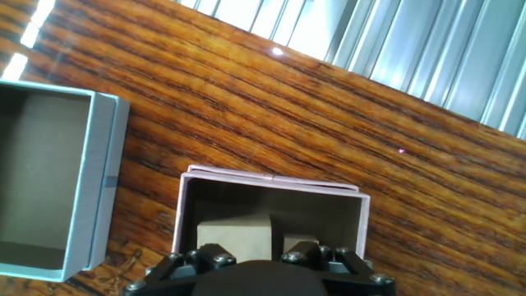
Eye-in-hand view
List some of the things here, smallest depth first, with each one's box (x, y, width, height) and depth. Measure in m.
1. wooden block: [197, 215, 75, 47], 0.281 m
2. wooden block: [284, 234, 35, 19], 0.313 m
3. pink box: [173, 164, 197, 94], 0.339 m
4. light blue box: [0, 81, 130, 201], 0.341 m

